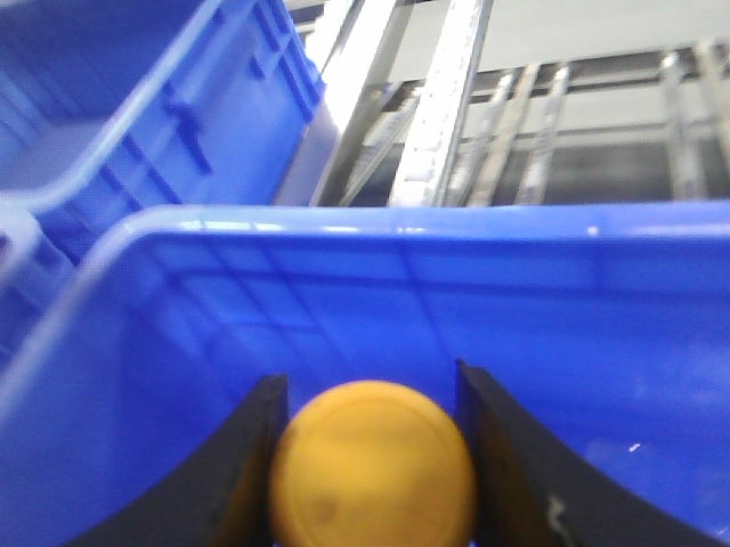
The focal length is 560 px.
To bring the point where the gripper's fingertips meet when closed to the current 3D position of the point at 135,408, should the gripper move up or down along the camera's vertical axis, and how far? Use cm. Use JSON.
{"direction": "down", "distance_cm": 3.5}

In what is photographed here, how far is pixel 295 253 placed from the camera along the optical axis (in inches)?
8.94

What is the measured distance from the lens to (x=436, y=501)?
90mm

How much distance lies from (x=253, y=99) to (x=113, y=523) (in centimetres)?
40.9

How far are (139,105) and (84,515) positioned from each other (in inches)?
8.52

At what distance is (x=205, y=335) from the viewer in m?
0.29

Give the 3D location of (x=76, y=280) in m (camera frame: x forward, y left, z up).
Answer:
(0.237, 0.123, -0.008)

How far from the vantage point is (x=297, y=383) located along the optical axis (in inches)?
13.57

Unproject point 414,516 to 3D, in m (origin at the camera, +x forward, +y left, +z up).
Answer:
(0.089, -0.007, -0.040)

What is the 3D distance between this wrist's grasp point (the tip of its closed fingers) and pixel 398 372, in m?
0.18

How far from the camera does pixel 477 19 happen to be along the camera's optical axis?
589 mm

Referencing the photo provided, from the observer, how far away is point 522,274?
198mm

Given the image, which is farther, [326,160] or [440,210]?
[326,160]

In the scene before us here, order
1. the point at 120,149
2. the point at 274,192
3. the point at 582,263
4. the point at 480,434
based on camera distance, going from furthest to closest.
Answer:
the point at 274,192, the point at 120,149, the point at 582,263, the point at 480,434

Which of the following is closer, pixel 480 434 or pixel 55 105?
pixel 480 434

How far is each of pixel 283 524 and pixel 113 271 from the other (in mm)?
186

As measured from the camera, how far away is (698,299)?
185 mm

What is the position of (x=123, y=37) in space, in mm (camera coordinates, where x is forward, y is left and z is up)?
(564, 246, 225)

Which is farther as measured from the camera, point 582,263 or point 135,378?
point 135,378

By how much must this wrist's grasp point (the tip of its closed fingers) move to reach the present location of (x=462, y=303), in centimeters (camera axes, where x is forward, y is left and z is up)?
(10.6, -3.7, 1.5)

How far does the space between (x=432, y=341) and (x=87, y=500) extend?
0.529 feet

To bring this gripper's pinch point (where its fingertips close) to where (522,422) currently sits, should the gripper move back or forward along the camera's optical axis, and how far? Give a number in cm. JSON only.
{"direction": "back", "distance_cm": 2.6}

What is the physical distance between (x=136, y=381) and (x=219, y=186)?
18.7 cm

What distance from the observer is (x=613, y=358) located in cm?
22.7

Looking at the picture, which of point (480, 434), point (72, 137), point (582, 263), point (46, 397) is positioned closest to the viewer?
point (480, 434)

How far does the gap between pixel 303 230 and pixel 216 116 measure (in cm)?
21.0

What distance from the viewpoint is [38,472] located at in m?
0.21
